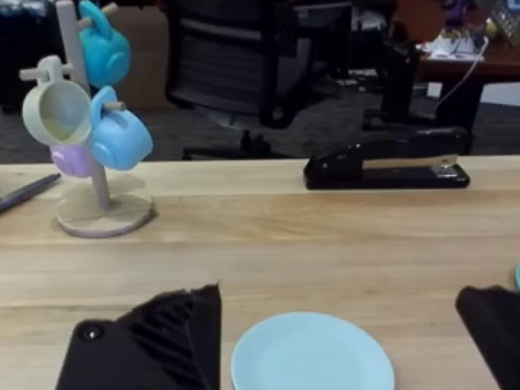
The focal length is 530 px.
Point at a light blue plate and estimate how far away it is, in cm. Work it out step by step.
Position in the image: (314, 377)
Endpoints: (231, 375), (393, 375)
Apparent span = 393 − 231 = 162 px
Actual span ≈ 11.3 cm
Distance from the camera = focal length × actual span / apparent span = 530 × 11.3 / 162 = 37.0 cm
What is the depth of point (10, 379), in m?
0.382
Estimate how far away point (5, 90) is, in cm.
318.7
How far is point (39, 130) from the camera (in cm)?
45.6
